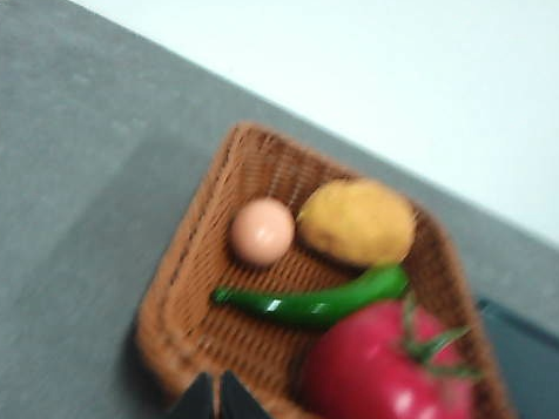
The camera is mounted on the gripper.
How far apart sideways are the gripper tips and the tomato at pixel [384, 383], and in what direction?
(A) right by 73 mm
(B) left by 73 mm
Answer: A
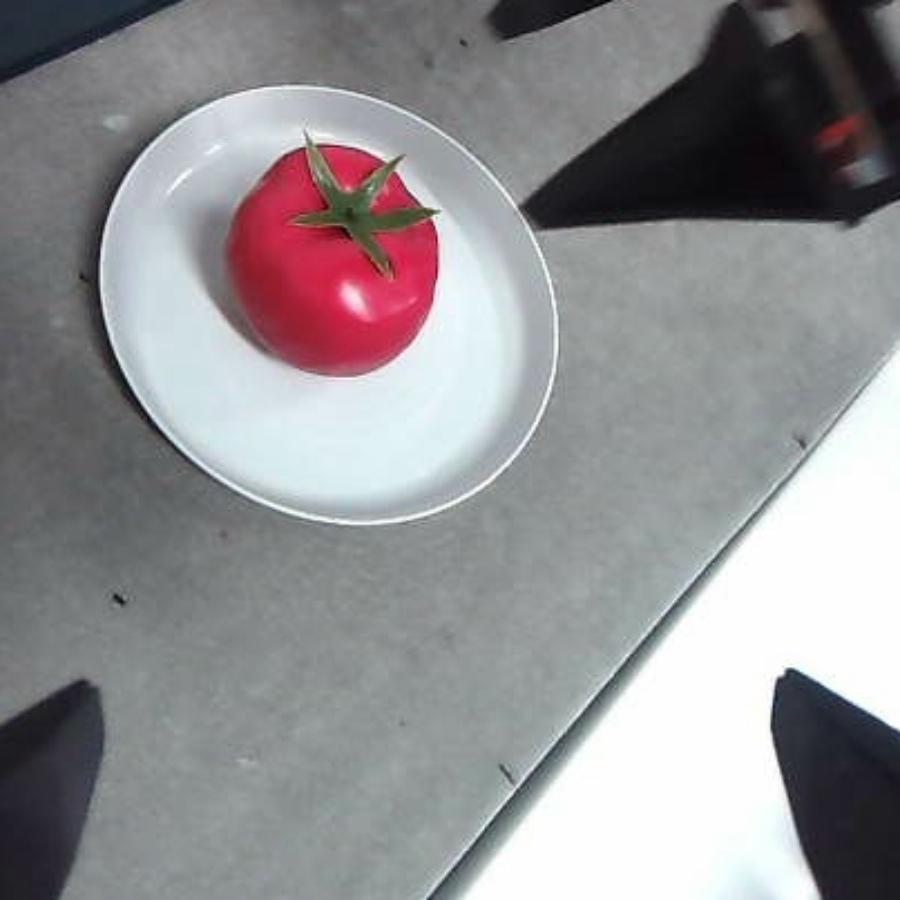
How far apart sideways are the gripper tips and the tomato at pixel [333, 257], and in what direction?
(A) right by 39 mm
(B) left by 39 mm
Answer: B
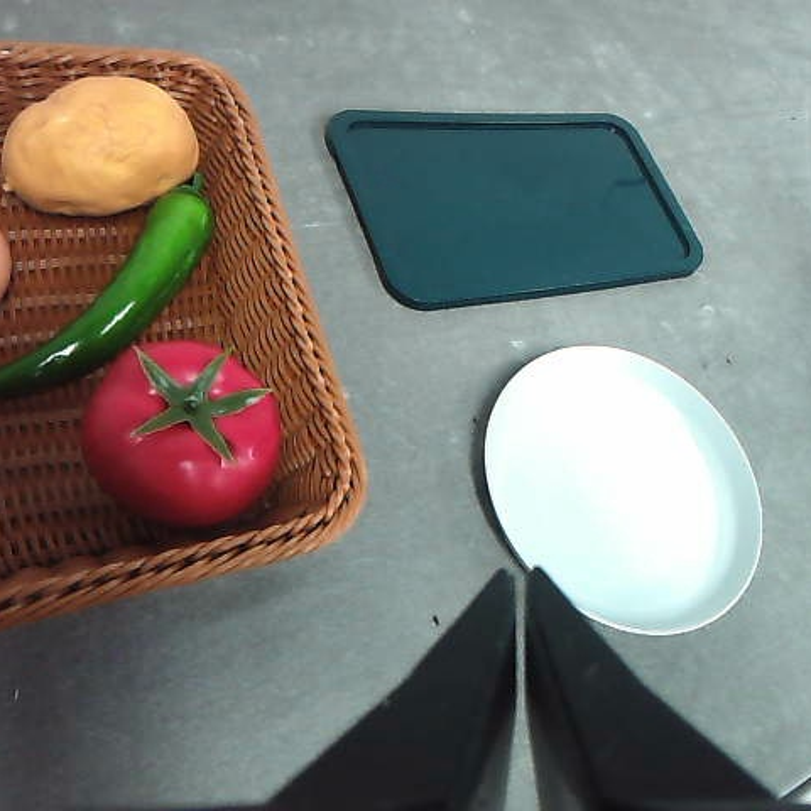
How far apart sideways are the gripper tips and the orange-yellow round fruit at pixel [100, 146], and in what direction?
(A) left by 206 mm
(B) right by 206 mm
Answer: A
